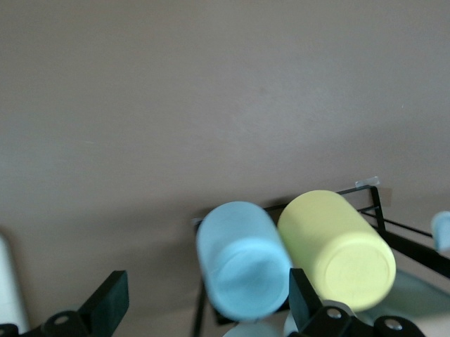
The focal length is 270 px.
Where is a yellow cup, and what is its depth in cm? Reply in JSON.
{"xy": [347, 262], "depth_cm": 17.6}
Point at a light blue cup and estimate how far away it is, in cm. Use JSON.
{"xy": [246, 265], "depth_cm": 18.7}
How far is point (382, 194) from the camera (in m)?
0.344
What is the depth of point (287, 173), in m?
0.338
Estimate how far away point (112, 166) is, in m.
0.330
